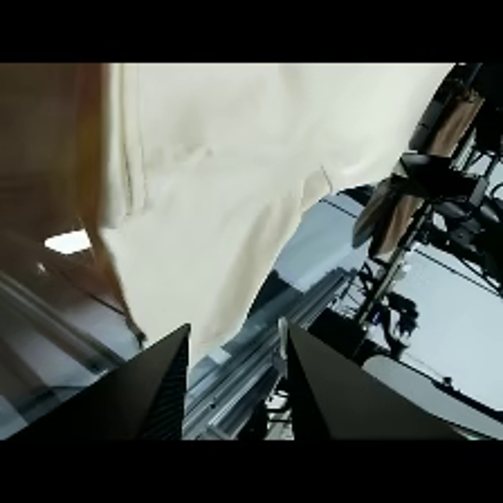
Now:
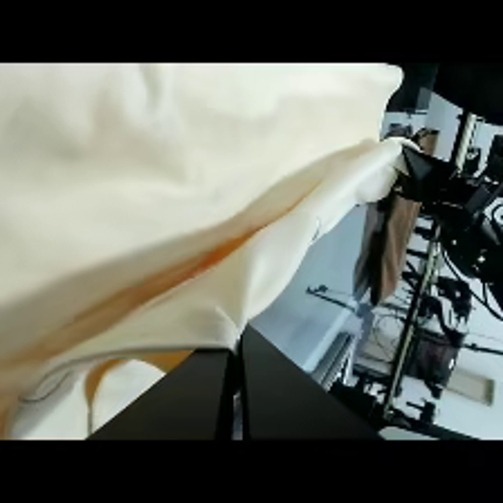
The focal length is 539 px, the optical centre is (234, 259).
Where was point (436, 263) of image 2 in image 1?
[396, 275]
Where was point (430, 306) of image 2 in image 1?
[379, 312]
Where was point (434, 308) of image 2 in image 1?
[383, 316]
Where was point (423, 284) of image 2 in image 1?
[379, 289]
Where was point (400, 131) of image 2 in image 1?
[457, 76]
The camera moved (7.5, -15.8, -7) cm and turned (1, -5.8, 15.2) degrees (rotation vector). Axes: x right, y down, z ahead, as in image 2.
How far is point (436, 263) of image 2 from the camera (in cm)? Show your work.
In image 1: (396, 275)
Lens distortion: small
With the camera's turn undone = (396, 275) rotated by (-1, 5.8, -15.2) degrees = (457, 233)
Shift in y = 233 - 263 = -30 px
Pixels from centre = 233 - 259 = -26 px
Depth = (focal length * move down - pixels from centre * move ahead) / shift = (539 * (-15.8) - (-26) * (-7)) / (-30) = (-8516.2 - 182) / (-30) = -8698.2 / (-30) = 289.9 cm
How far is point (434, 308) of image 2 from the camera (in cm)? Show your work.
In image 1: (383, 316)
Lens distortion: small
With the camera's turn undone = (383, 316) rotated by (-1, 5.8, -15.2) degrees = (455, 278)
Shift in y = 278 - 308 = -30 px
Pixels from centre = 278 - 259 = 19 px
Depth = (focal length * move down - pixels from centre * move ahead) / shift = (539 * (-15.8) - 19 * (-7)) / (-30) = (-8516.2 - (-133)) / (-30) = -8383.2 / (-30) = 279.4 cm
